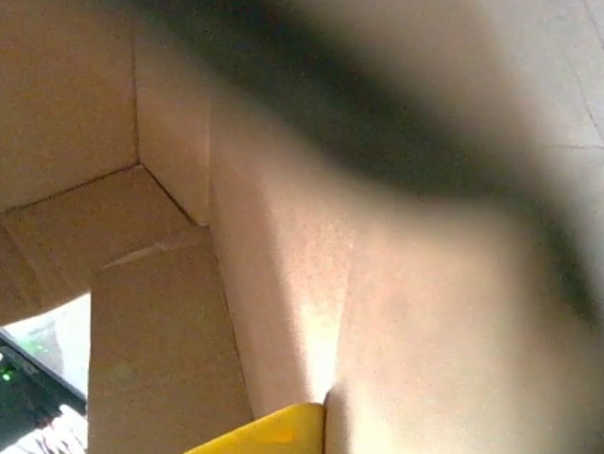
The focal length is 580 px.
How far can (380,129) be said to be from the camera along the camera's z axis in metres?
0.164

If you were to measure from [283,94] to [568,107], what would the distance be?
0.078 meters

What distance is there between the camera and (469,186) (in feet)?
0.528

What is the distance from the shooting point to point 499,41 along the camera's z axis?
5.87 inches

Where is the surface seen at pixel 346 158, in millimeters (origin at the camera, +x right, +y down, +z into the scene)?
(13, -20, 164)

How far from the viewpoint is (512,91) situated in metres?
0.152

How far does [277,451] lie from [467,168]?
0.111m

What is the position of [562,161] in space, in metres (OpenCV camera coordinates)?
(0.070, -0.018, 0.152)

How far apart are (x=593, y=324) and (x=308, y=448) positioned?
0.405ft

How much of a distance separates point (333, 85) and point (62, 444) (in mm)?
447

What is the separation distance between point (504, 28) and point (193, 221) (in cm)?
14.1

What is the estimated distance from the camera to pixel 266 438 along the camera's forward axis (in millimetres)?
78

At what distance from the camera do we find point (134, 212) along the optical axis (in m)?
0.233

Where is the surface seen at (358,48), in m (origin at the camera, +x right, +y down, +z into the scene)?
(0.016, -0.052, 0.166)

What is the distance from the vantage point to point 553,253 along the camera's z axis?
0.160 meters

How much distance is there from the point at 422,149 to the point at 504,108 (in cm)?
2.5

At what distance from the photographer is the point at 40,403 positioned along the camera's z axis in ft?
1.528

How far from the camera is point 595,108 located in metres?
0.142
